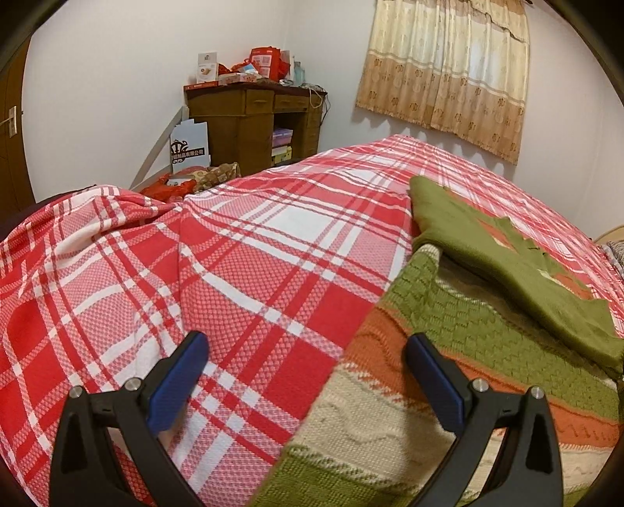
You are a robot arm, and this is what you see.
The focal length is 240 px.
**Question:** Along the viewing direction, how far away is the spot at (347, 286), in centimeters?
**Answer:** 13.5

**Question:** How far is the spot at (287, 170) from where the picture was taken, in centimeters?
**Answer:** 31.9

**Question:** How far is the spot at (156, 208) from me, looking through this camera, in centimeters?
**Answer:** 19.2

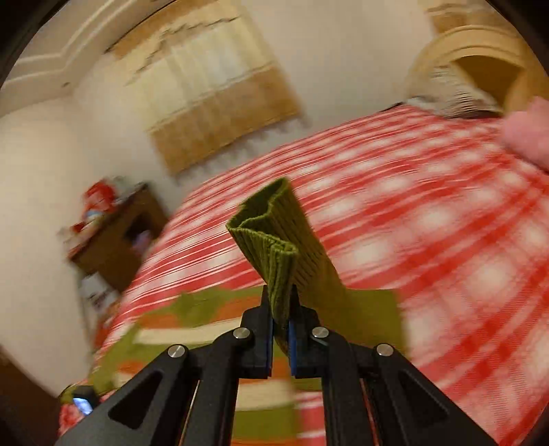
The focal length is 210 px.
**Question:** Along the viewing direction, how far away is the spot at (405, 105), in centimeters?
**Answer:** 105.3

**Question:** How far is the spot at (404, 310) from where the picture was taken, in centimeters?
**Answer:** 23.8

**Question:** How far is the spot at (350, 206) from me, looking through this camera, in centimeters?
**Answer:** 47.6

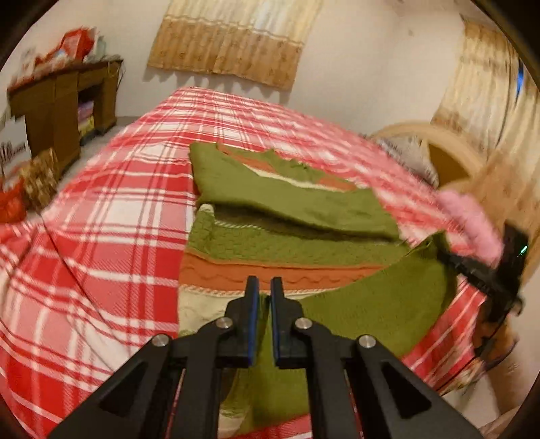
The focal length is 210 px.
**Question:** Along the viewing direction, how far away is the spot at (284, 227), in centimeters?
**Answer:** 26.0

**Question:** How far is the spot at (229, 260) from where the picture was taken, in centimeters?
**Answer:** 19.9

**Question:** How far is the spot at (348, 106) from me, looking through this camera, in centimeters?
**Answer:** 203.1

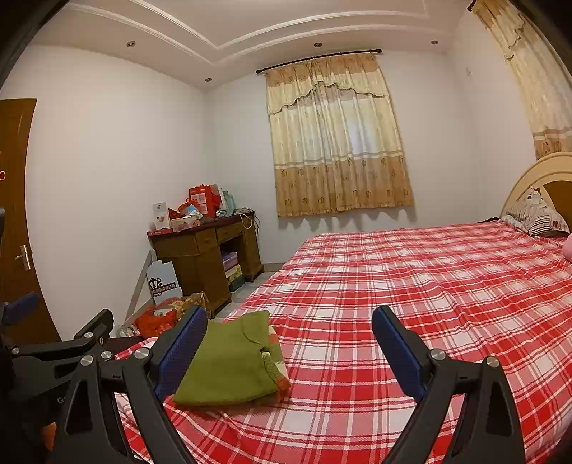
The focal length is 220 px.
**Question:** Along the viewing direction, how far away is the spot at (408, 209), in centimeters?
**Answer:** 210.2

**Question:** How far is the spot at (453, 261) from where the picture was taken, in centimeters?
**Answer:** 70.4

**Question:** How far is the spot at (333, 249) from me, looking through this camera, in centimeters?
**Answer:** 119.3

